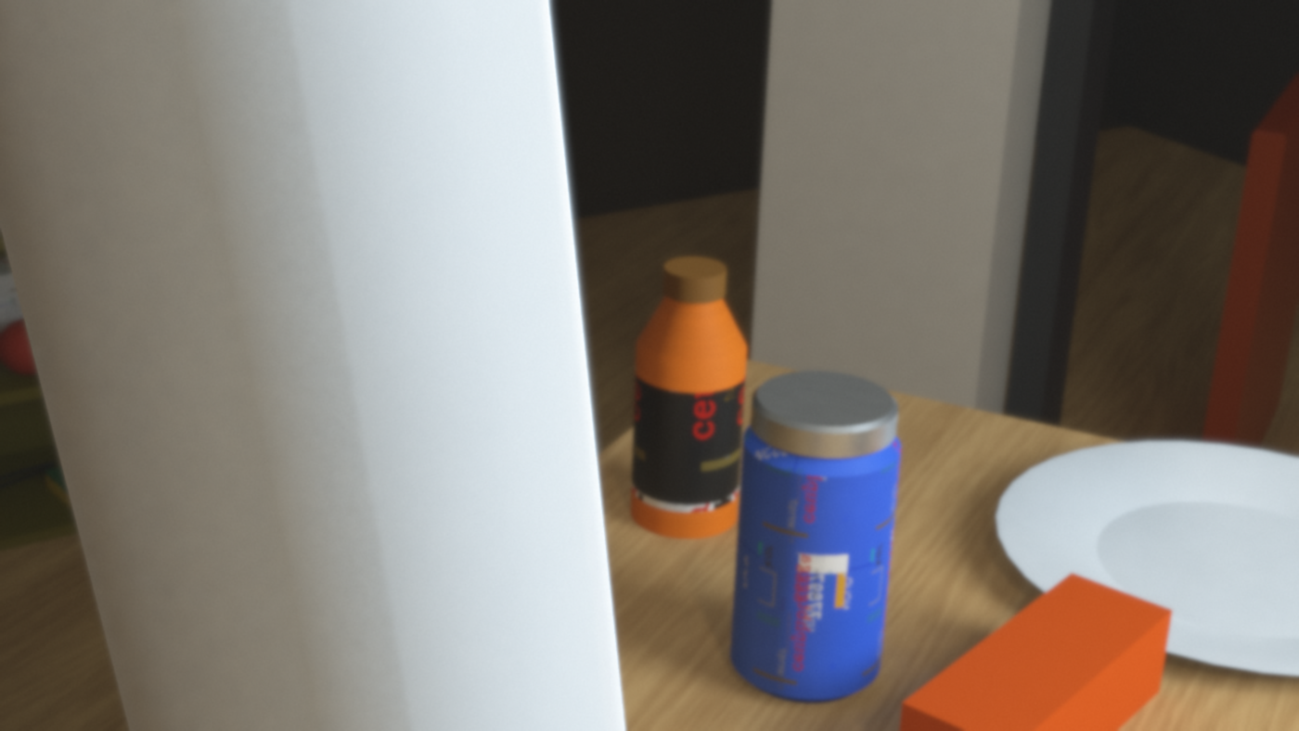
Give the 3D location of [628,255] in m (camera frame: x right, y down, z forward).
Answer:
(-0.042, -0.222, 3.879)

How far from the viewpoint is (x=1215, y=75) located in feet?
15.18

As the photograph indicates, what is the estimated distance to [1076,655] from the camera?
0.78 metres

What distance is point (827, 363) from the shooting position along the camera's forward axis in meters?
2.66

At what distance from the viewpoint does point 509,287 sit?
0.838 ft

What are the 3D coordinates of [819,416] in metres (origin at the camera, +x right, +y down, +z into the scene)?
(0.068, 0.020, 0.773)

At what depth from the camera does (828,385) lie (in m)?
0.80

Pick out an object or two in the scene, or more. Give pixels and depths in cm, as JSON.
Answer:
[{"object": "bottle", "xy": [688, 406], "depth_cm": 92.0}]

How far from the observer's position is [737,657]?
82.5 centimetres

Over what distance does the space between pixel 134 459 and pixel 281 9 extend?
2.64 inches

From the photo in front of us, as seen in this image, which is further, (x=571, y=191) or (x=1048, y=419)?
(x=571, y=191)

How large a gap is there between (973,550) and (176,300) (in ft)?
2.46

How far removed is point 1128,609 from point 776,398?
17.9cm

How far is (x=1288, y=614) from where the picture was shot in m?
0.89

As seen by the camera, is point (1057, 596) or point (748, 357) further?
point (748, 357)

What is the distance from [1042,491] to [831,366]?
168.1cm

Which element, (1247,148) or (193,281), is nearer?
(193,281)

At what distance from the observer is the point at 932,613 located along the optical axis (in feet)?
2.92
